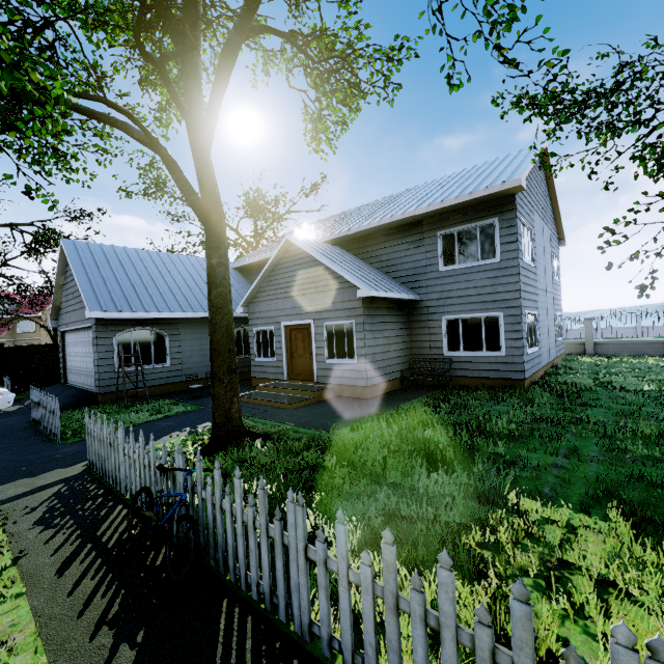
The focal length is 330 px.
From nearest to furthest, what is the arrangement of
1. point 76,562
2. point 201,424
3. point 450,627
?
point 450,627, point 76,562, point 201,424

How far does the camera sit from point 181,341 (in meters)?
14.3

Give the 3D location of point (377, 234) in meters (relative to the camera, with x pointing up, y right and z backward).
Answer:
(3.93, 1.83, -13.45)

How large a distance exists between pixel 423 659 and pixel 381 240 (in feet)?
41.9

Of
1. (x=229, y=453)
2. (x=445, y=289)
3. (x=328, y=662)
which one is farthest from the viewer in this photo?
(x=445, y=289)

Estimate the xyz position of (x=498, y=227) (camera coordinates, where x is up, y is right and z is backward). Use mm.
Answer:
(3307, 5282, -10531)

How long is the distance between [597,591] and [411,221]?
11525 millimetres

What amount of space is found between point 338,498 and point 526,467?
290cm

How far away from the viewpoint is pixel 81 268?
12.9 metres

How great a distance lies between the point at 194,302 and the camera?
583 inches

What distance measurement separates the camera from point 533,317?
1194cm

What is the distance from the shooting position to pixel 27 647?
8.71 feet

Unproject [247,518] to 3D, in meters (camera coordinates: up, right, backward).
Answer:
(-1.72, -0.78, -3.06)

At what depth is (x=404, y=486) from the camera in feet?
15.6

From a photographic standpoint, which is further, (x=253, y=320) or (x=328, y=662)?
(x=253, y=320)

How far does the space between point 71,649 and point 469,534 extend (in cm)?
360

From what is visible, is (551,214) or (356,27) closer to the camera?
(356,27)

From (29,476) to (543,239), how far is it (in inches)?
694

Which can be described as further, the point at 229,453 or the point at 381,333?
the point at 381,333

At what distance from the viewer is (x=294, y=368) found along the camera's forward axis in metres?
12.7

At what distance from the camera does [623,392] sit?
363 inches

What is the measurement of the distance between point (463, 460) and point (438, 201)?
9082 mm

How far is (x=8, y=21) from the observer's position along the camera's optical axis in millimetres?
3859
